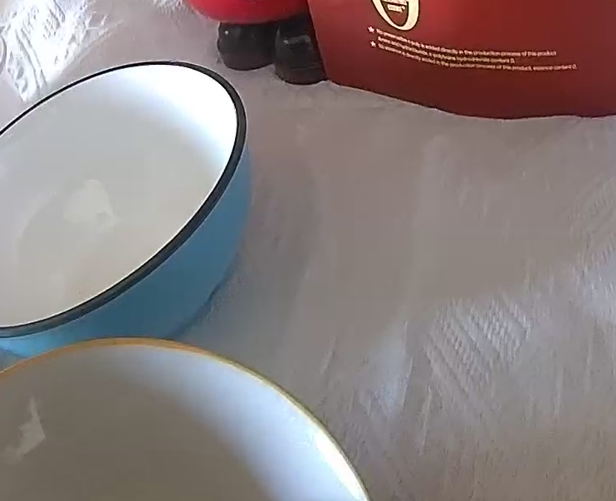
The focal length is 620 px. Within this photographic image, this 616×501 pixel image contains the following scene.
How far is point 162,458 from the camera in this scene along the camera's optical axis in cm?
15.1

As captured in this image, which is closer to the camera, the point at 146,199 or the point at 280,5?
the point at 146,199

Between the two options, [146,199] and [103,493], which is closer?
[103,493]

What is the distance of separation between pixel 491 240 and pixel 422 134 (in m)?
0.074

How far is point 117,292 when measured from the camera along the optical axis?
0.604 ft

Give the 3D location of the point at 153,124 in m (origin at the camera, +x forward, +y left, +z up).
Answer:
(0.263, 0.067, 0.057)

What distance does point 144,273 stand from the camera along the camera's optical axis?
0.611 ft

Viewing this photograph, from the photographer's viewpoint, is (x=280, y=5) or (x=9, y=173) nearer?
(x=9, y=173)

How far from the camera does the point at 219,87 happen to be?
23.8cm

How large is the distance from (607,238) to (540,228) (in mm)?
29

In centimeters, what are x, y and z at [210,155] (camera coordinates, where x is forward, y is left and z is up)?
(25.1, 4.0, 4.0)

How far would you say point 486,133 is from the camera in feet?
0.952

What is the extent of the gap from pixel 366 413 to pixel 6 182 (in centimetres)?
19.0

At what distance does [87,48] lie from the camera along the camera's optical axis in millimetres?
374

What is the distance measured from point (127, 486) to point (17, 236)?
6.05 inches

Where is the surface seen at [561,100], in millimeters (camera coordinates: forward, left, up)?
(280, -122, 78)

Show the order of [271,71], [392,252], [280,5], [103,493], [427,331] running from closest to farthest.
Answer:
[103,493] → [427,331] → [392,252] → [280,5] → [271,71]

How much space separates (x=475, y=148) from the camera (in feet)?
0.936

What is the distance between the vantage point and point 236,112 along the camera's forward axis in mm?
223

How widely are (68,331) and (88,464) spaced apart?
49mm

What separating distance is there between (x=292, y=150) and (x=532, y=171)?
0.117m

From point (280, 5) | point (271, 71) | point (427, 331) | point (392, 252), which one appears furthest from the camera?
point (271, 71)

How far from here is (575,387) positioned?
0.664ft
